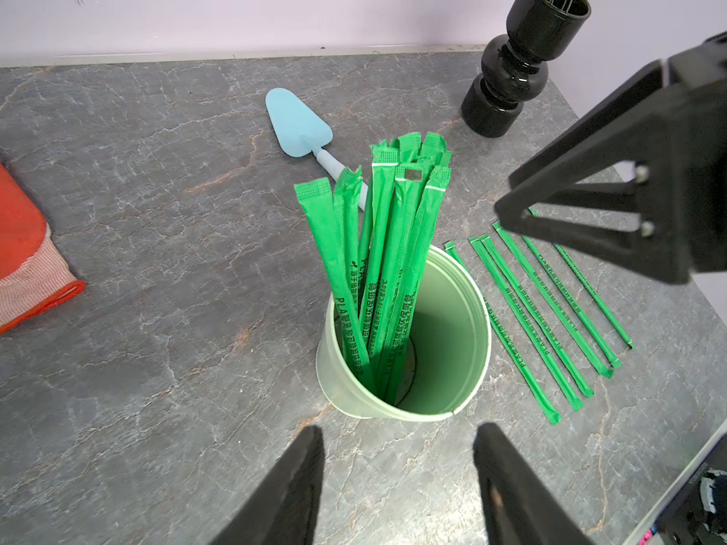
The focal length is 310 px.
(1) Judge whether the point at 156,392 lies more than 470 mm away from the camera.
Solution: no
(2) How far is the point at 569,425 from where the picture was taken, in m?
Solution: about 0.339 m
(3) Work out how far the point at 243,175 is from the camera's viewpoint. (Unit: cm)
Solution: about 38.2 cm
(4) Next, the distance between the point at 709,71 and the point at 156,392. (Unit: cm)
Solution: about 38.3 cm
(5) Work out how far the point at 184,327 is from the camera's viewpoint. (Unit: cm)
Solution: about 31.0 cm
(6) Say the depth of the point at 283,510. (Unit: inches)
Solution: about 2.6 in
